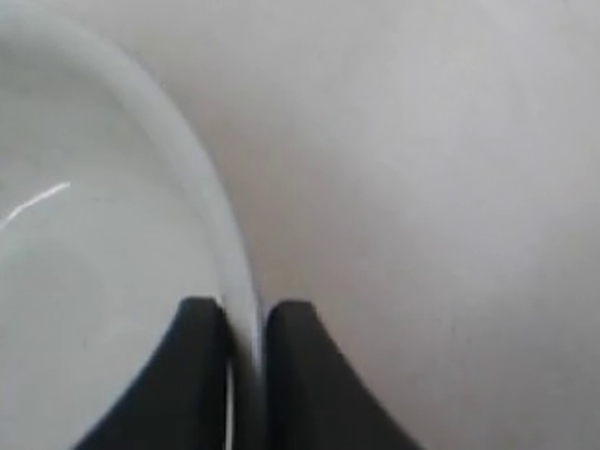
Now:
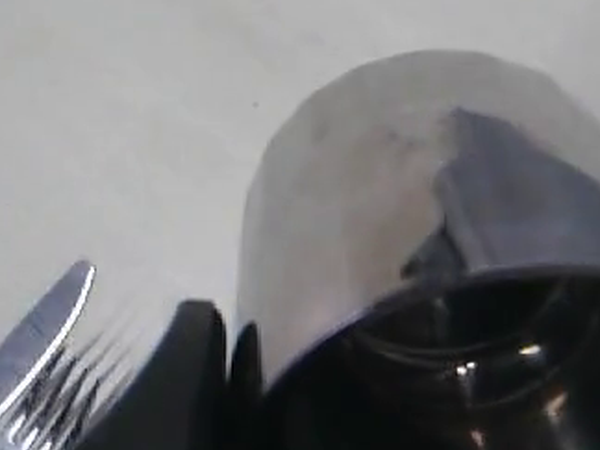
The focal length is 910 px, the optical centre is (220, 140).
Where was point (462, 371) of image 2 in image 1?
out of view
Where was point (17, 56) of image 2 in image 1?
out of view
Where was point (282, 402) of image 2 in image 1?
on the gripper
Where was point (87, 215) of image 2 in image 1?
out of view
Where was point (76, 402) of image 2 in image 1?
out of view
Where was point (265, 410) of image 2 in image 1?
on the gripper
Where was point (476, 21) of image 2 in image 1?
out of view
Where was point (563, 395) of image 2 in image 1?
out of view
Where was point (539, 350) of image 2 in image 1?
out of view
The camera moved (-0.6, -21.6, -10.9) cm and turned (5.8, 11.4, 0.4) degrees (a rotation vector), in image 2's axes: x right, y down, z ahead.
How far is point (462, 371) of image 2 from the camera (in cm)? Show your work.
In image 1: out of view, so can't triangulate
Estimated depth ≈ 15.6 cm
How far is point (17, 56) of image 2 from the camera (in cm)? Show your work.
In image 1: out of view, so can't triangulate
Estimated depth ≈ 34.3 cm
